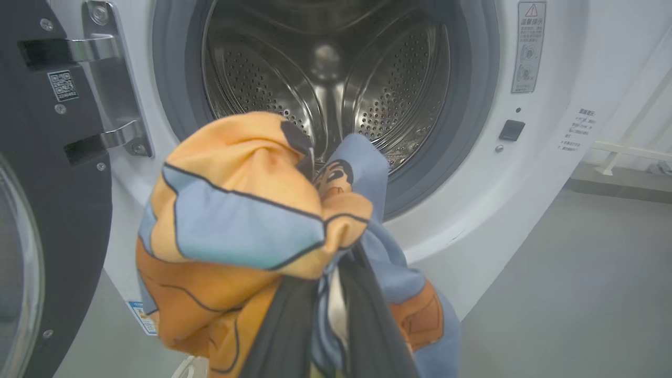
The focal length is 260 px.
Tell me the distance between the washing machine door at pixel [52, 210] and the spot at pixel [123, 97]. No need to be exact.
113mm
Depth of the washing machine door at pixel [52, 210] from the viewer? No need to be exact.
188mm
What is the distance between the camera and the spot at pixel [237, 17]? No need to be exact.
498mm
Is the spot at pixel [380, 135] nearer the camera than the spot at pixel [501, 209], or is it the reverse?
the spot at pixel [501, 209]
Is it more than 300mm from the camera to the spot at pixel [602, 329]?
yep
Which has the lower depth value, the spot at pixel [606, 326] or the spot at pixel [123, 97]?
the spot at pixel [123, 97]
